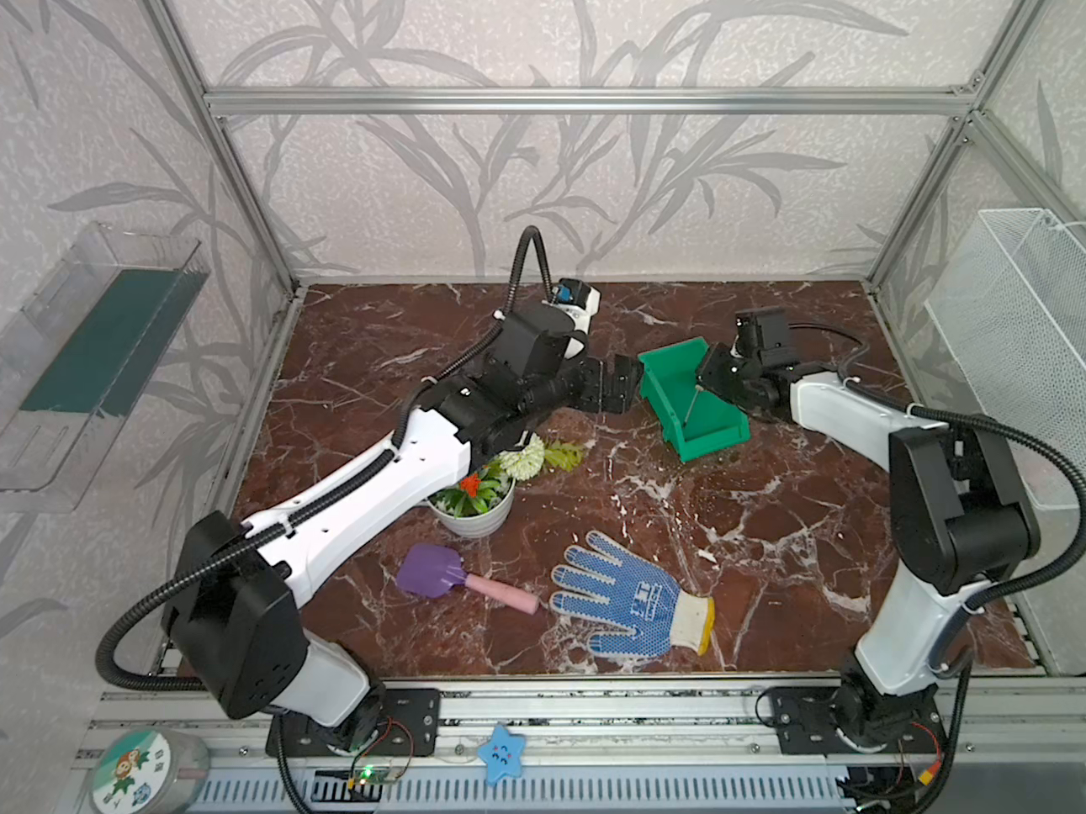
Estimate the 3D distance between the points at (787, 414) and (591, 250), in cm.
60.8
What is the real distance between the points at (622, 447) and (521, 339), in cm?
47.9
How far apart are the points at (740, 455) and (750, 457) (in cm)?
1.6
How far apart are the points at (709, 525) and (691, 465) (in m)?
0.100
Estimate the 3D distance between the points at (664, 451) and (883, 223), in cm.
63.4
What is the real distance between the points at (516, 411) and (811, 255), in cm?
88.4
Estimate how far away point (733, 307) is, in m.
1.202
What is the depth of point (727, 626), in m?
0.829
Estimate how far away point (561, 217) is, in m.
1.164
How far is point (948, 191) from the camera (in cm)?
107.0
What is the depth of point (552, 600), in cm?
84.3
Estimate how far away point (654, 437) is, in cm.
101.2
